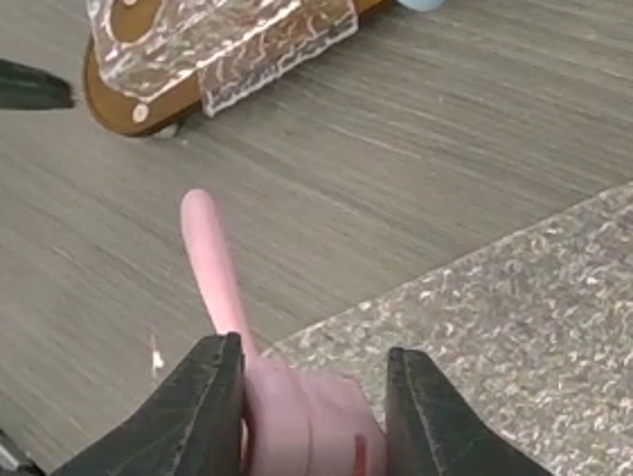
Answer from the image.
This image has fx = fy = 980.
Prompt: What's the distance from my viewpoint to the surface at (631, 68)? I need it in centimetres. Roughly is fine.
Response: ~42 centimetres

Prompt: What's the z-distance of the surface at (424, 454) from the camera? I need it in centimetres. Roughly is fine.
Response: ~10 centimetres

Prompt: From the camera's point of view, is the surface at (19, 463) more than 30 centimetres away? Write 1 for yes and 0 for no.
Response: 1

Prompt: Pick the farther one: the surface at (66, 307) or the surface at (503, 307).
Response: The surface at (66, 307)

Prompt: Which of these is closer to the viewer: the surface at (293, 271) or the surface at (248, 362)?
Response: The surface at (248, 362)

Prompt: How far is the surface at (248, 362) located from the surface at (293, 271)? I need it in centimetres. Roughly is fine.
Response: ~36 centimetres

